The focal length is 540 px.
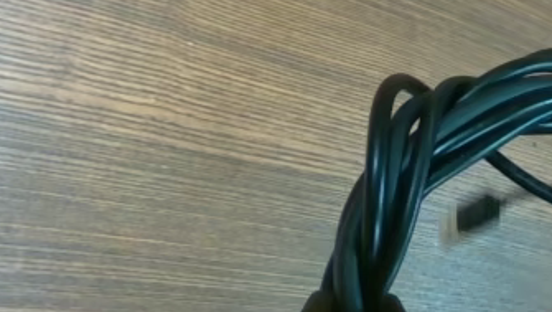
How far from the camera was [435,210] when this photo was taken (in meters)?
0.312

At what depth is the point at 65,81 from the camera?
0.824 ft

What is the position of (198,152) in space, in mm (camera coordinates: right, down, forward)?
(-36, -2, 269)

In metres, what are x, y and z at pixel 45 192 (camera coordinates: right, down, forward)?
(-0.098, 0.015, 0.249)

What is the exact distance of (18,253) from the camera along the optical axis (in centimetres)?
24.7

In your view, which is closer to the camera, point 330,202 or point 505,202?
point 330,202

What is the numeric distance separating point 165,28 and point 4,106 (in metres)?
0.076

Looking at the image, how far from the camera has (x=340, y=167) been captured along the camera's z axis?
29.3 cm

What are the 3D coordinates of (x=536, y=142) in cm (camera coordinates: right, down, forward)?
(17.5, -0.9, 33.9)

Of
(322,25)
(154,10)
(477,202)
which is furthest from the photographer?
(477,202)

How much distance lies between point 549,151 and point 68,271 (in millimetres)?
295

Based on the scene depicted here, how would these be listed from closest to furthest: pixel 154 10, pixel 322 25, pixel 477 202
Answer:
pixel 154 10, pixel 322 25, pixel 477 202

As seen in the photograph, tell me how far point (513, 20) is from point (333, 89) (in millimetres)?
141

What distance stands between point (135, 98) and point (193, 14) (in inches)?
1.96

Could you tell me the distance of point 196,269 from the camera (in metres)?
0.269

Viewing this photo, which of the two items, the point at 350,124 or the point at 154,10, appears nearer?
the point at 154,10

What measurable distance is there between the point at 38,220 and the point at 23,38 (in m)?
0.079

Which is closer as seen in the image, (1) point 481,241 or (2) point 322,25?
(2) point 322,25

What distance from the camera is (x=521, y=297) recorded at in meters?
0.333

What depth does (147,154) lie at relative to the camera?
0.262 metres

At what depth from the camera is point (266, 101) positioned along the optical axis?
0.917 feet

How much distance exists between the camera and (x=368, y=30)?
0.976 ft

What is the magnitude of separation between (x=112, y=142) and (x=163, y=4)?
2.75 inches
